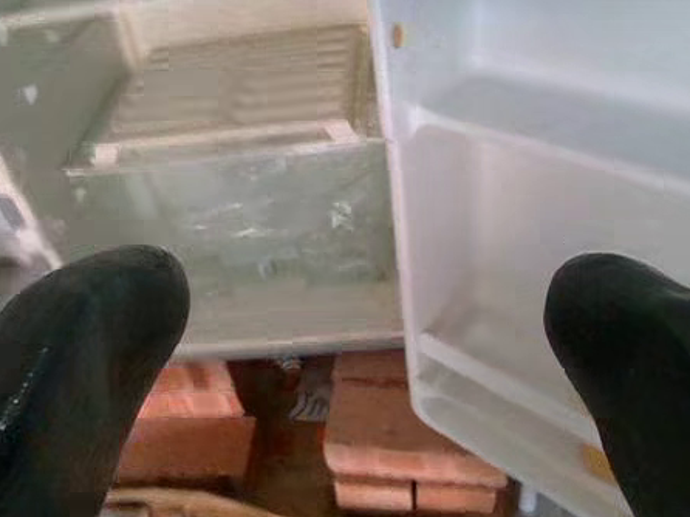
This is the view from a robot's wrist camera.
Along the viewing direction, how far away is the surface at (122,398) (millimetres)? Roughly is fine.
83 mm
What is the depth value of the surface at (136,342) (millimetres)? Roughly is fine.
86 mm
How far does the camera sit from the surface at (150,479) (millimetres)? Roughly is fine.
858 mm
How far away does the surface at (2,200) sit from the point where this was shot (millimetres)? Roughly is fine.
612 mm
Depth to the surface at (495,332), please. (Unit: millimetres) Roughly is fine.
556 mm
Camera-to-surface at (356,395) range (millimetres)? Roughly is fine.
763 mm
